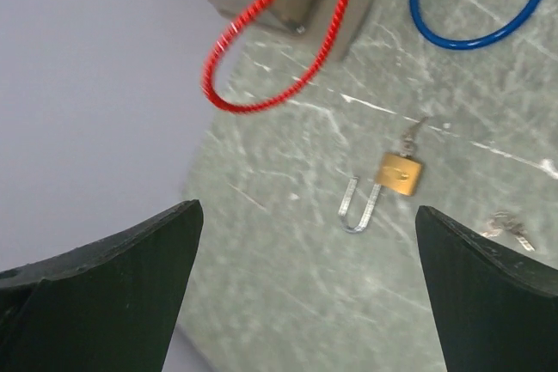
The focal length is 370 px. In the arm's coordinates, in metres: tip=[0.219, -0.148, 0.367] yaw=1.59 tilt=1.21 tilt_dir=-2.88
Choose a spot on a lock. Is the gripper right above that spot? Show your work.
Lock: pixel (399, 170)
Spot straight below the gripper: (482, 246)
Gap right in the image ~ -0.094 m
Gap up in the image ~ 0.101 m
Image right, in the arm's axes = (cos(yaw), sin(yaw)) = (cos(1.59), sin(1.59)) = (-0.019, 1.000)
Image up, in the arm's axes = (-sin(yaw), cos(yaw)) = (-1.000, -0.019)
Move = gap right * image right + gap up * image up = -0.094 * (-0.019, 1.000) + 0.101 * (-1.000, -0.019) = (-0.099, -0.096) m
New position = tip + move = (0.219, -0.148) + (-0.099, -0.096) = (0.120, -0.244) m
Length of the move = sqrt((-0.099)**2 + (-0.096)**2) = 0.138 m
Lined up (within 0.02 m)? 0.138 >= 0.02, so no
